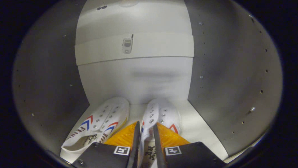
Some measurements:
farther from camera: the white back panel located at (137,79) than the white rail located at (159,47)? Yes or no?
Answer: yes
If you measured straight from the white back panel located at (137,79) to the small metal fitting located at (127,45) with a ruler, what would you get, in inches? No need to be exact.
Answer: 4in
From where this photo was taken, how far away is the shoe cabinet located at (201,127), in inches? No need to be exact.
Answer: 6in
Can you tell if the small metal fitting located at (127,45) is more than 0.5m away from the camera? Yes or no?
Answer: no
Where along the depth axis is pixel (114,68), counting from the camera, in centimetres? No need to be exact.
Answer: 23cm
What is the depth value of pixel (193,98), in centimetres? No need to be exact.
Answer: 24cm
